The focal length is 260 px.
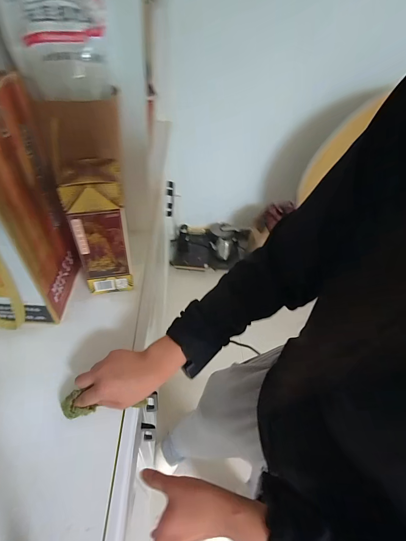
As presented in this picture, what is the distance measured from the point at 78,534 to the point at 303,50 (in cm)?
199.7

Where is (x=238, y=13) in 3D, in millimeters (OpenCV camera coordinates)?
(120, -996, 1169)

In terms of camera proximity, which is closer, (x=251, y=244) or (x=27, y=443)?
(x=27, y=443)

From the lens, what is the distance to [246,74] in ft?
4.836

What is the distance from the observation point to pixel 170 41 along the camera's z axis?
1086 millimetres

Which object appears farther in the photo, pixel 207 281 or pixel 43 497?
pixel 207 281

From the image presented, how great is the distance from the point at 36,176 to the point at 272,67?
1577 mm

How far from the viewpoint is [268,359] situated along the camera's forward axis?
45.3 cm

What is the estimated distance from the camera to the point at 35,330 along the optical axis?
411 mm

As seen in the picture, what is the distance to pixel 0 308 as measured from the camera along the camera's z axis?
39.2 cm

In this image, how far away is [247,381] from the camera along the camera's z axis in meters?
0.444

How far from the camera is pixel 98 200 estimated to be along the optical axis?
1.207 feet

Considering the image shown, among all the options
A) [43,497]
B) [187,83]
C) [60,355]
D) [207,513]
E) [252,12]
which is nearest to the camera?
[207,513]

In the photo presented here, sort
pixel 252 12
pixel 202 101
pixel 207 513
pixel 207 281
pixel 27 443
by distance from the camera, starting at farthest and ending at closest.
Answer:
1. pixel 207 281
2. pixel 202 101
3. pixel 252 12
4. pixel 27 443
5. pixel 207 513

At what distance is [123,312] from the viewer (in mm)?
481

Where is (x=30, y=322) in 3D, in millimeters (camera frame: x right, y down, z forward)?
(-308, 95, 421)

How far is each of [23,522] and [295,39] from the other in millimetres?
1927

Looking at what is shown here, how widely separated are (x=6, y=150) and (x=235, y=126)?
1641 millimetres

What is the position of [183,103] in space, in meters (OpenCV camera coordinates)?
(-0.122, -0.829, 1.418)

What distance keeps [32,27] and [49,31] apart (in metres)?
0.020

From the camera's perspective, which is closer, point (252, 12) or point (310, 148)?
point (252, 12)

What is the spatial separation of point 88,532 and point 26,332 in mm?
296

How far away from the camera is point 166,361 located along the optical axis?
0.351 metres
